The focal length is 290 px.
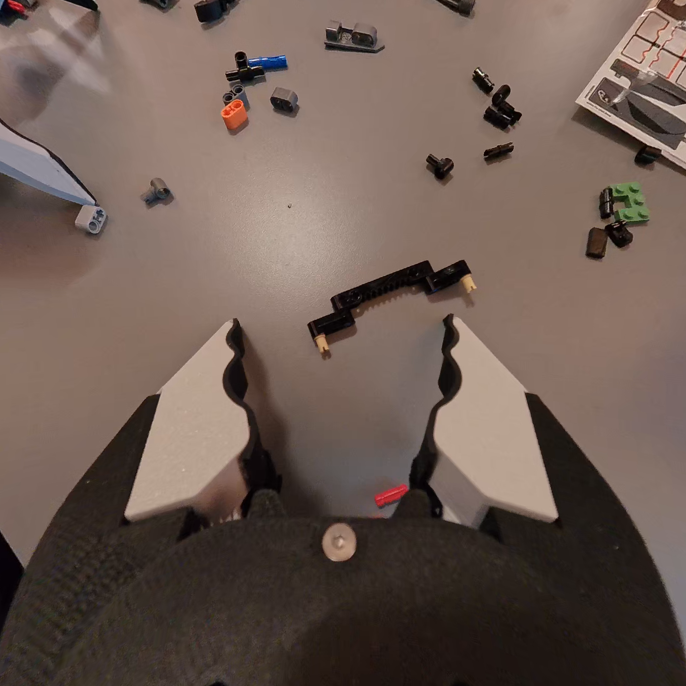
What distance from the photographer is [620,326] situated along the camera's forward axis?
0.483 ft

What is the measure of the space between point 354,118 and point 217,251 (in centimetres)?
11.8

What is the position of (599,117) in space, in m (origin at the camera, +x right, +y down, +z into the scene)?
(0.156, -0.137, 0.176)

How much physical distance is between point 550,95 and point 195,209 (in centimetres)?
22.8

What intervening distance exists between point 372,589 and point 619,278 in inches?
7.57

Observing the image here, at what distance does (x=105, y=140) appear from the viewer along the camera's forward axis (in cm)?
17.7

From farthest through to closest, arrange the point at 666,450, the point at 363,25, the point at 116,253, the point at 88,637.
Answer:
the point at 363,25, the point at 116,253, the point at 666,450, the point at 88,637

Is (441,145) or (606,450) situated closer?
(606,450)

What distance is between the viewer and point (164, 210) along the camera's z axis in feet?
0.547

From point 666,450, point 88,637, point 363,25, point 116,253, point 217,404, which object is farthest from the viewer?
point 363,25

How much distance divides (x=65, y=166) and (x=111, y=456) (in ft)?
0.571

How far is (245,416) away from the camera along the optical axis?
3.06 inches

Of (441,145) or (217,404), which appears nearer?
(217,404)

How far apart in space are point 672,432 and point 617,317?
59mm

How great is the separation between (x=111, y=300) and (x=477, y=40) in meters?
0.278

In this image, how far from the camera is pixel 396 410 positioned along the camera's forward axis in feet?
0.462

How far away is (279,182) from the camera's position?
16.9cm

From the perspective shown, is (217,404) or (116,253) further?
(116,253)

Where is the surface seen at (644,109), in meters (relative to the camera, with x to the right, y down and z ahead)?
(0.178, -0.138, 0.171)

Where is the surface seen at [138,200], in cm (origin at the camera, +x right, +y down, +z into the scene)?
(-12.0, -8.3, 16.8)

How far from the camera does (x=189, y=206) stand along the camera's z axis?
6.57 inches

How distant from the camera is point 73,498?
0.059 metres

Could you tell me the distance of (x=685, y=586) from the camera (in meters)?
0.122
